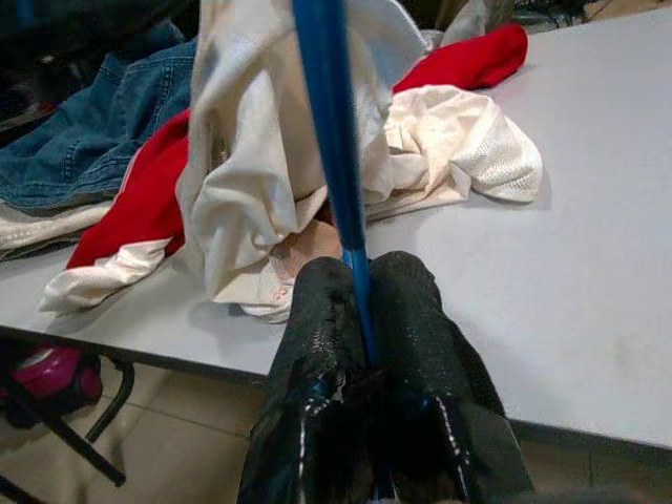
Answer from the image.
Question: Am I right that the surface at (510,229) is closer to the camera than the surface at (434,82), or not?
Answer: Yes.

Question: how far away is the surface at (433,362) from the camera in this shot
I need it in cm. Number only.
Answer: 6.2

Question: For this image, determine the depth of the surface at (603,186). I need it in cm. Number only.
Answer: 31.7

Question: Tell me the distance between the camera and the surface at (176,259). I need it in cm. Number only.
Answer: 39.2

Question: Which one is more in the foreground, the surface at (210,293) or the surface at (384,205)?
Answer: surface at (210,293)

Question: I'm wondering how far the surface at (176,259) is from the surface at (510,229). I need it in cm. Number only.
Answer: 29.0

